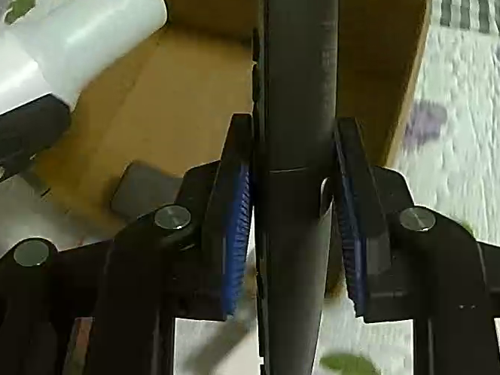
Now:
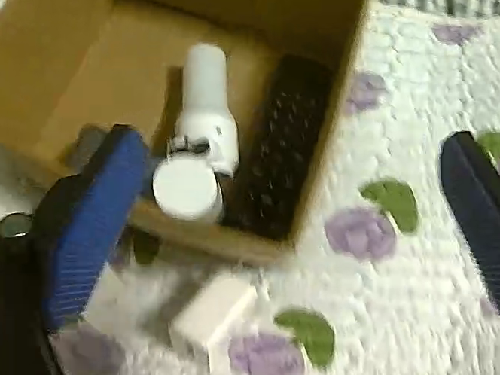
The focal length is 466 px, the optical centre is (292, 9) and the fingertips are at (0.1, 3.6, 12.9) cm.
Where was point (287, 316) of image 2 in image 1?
[334, 359]
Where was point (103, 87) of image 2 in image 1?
[153, 120]
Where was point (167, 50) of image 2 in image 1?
[218, 80]
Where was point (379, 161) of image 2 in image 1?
[439, 196]
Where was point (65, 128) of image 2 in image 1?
[111, 165]
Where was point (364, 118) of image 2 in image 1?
[424, 151]
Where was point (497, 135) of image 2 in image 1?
out of view
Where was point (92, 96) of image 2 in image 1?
[141, 129]
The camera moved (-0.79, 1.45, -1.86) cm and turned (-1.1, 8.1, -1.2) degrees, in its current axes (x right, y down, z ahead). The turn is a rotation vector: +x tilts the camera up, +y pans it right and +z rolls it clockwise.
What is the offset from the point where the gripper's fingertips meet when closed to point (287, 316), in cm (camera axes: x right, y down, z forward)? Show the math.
In image 1: (334, 359)
Lens distortion: too large to triangulate
Depth by eye ≈ 24.7 cm
Right of the camera ≈ -0.3 cm
Down from the camera ≈ 19.4 cm
From the fingertips = (right, down, depth) − fingertips = (-0.3, 19.4, 24.7) − (0.1, 3.6, 12.9) = (-0.4, 15.8, 11.8) cm
Between the fingers? no
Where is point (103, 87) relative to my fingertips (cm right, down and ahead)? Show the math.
In image 1: (153, 120)
Lens distortion: too large to triangulate
Depth by eye ≈ 34.9 cm
Right of the camera ≈ -15.2 cm
Down from the camera ≈ 6.3 cm
From the fingertips = (right, down, depth) − fingertips = (-15.2, 6.3, 34.9) − (0.1, 3.6, 12.9) = (-15.3, 2.7, 22.0) cm
Between the fingers? no
